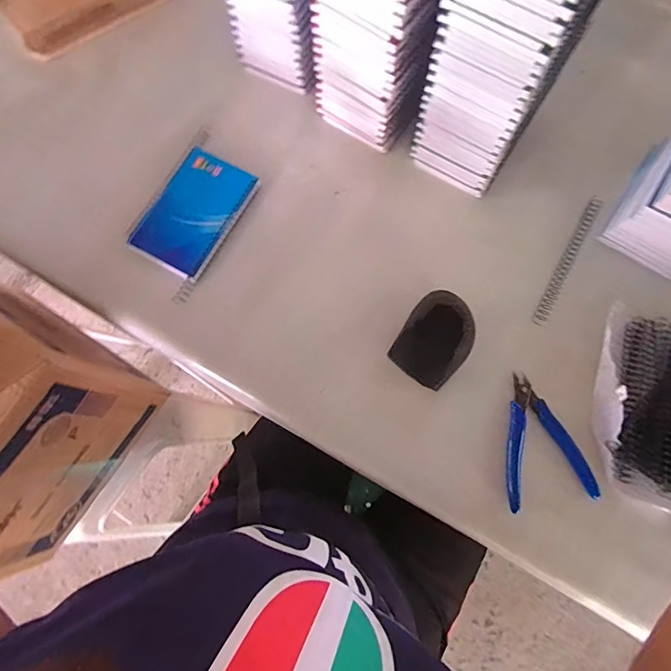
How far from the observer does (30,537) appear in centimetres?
53.3

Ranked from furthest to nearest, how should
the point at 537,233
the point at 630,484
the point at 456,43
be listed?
1. the point at 537,233
2. the point at 630,484
3. the point at 456,43

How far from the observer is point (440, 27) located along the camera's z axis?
357mm

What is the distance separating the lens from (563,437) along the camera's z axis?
426 millimetres

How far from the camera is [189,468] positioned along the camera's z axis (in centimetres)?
117.7

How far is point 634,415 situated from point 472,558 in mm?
308

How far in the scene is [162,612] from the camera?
251 mm

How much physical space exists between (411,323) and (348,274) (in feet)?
0.285

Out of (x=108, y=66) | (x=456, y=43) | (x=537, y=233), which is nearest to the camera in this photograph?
(x=456, y=43)

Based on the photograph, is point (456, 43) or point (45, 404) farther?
point (45, 404)

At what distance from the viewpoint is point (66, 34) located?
1.739ft

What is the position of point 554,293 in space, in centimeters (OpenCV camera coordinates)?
(21.7, -4.2, 45.6)

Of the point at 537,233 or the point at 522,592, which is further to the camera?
the point at 522,592

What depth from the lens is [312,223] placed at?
0.485 m

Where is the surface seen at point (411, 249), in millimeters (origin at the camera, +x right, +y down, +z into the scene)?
(80, -90, 482)

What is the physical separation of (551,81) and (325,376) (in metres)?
0.362

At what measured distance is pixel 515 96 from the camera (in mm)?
370

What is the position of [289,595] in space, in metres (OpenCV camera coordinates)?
(-0.029, 0.166, 0.293)

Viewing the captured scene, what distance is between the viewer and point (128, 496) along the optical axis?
114.9 cm

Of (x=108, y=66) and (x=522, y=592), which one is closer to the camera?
(x=108, y=66)

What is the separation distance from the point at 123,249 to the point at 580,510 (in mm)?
501

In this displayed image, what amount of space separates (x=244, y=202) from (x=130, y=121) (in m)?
0.173

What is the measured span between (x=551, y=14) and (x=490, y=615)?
1.192 meters
